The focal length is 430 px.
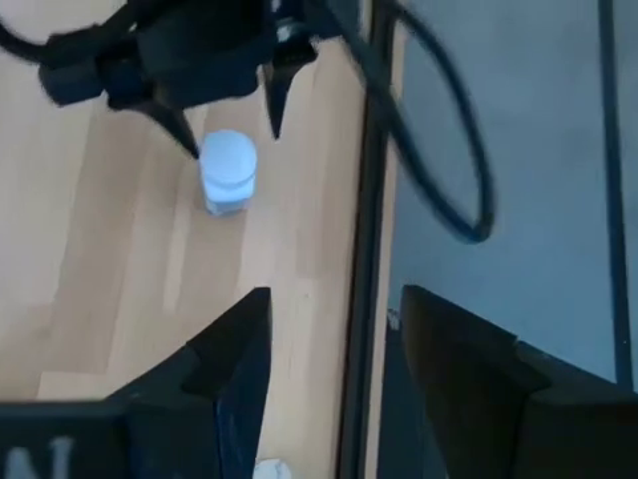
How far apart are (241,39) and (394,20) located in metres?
0.300

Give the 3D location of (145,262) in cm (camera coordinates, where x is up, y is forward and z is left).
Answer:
(-1.9, 35.0, 14.4)

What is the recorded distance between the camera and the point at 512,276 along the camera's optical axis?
1369 mm

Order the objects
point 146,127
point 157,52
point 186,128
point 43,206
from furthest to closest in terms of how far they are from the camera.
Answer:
1. point 146,127
2. point 43,206
3. point 186,128
4. point 157,52

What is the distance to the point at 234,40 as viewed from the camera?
0.601 ft

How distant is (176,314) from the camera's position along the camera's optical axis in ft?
1.148

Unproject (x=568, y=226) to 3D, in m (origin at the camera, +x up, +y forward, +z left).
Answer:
(0.042, 1.454, -0.826)

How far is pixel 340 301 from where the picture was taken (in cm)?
38.8

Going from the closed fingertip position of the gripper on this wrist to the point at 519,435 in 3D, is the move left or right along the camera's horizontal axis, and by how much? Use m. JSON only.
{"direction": "right", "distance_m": 0.023}

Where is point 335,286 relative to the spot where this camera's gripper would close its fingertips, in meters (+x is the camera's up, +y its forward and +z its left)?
(-0.025, 0.279, -0.009)

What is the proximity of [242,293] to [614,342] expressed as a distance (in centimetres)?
151.7

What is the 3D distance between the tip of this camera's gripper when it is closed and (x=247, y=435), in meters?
0.041

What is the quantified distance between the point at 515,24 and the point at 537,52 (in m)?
0.126

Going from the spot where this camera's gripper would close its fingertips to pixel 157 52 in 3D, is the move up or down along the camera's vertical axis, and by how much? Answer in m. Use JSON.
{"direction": "up", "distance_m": 0.099}

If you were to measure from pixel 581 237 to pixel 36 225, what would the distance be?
5.180ft

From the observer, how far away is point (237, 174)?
0.299 meters

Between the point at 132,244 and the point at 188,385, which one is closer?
the point at 188,385

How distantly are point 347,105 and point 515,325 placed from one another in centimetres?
115.9

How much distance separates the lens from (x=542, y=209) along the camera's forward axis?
143.6cm

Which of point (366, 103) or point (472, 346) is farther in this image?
point (366, 103)

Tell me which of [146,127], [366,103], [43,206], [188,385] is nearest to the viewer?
[188,385]

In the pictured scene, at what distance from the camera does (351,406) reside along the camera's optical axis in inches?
14.51

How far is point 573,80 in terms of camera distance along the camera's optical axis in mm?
1551

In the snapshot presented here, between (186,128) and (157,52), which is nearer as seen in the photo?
(157,52)

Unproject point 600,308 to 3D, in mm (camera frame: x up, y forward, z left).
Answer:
(-225, 1445, -922)

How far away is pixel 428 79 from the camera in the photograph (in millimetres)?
1397

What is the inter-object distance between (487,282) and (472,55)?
2.491ft
